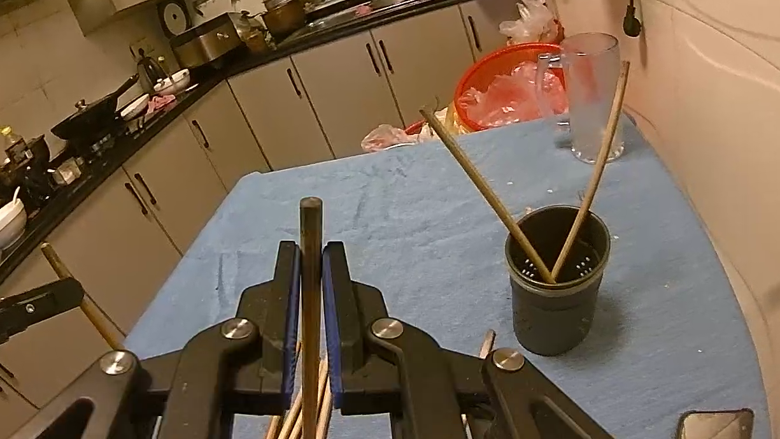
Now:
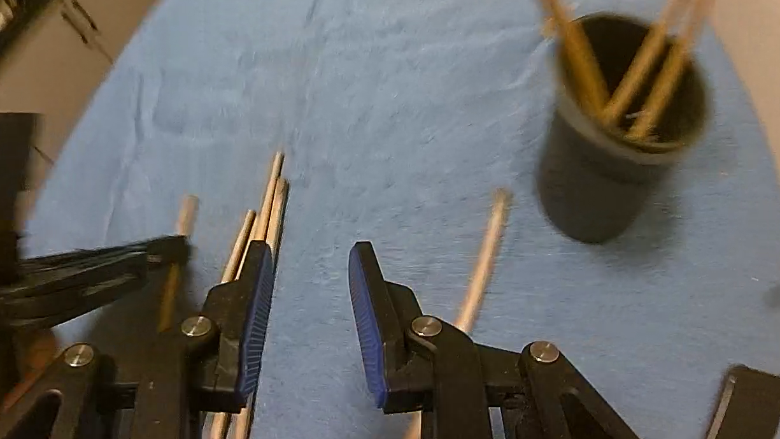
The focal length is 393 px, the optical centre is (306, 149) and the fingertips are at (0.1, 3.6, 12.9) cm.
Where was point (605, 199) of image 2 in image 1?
[554, 323]
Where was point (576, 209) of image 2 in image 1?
[538, 334]
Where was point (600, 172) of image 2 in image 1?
[540, 306]
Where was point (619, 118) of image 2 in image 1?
[558, 271]
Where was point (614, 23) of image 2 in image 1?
[557, 210]
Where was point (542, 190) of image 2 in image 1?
[516, 327]
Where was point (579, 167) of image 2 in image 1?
[531, 306]
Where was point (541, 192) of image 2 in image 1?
[516, 328]
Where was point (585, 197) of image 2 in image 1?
[541, 325]
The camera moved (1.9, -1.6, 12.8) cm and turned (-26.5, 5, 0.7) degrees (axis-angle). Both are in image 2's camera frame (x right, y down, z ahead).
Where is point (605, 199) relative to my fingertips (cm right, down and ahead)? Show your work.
Same point in image 1: (554, 323)
Lens distortion: noticeable, but triangulation still works here
Without the rotation = (554, 323) rotated by (26.5, -5, -0.7) degrees = (492, 125)
Disparity in x = 492 − 605 = -113 px
Pixels from centre = 492 − 306 = 186 px
Depth = (focal length × move right − pixels from centre × move ahead) ÷ disparity = (393 × 1.9 − 186 × 12.8) ÷ (-113) = (746.7 − 2380.8) ÷ (-113) = -1634.1 ÷ (-113) = 14.5 cm
Right of the camera ≈ 14.2 cm
Down from the camera ≈ 2.3 cm
From the fingertips = (right, down, depth) − fingertips = (14.2, 2.3, 14.5) − (0.1, 3.6, 12.9) = (14.1, -1.3, 1.6) cm
If I closed now, would that point be between the fingertips? no
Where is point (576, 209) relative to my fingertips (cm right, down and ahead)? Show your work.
Same point in image 1: (538, 334)
Lens distortion: too large to triangulate
Depth ≈ 16.0 cm
Right of the camera ≈ 13.5 cm
Down from the camera ≈ 3.0 cm
From the fingertips = (right, down, depth) − fingertips = (13.5, 3.0, 16.0) − (0.1, 3.6, 12.9) = (13.4, -0.6, 3.1) cm
If I closed now, would that point be between the fingertips? no
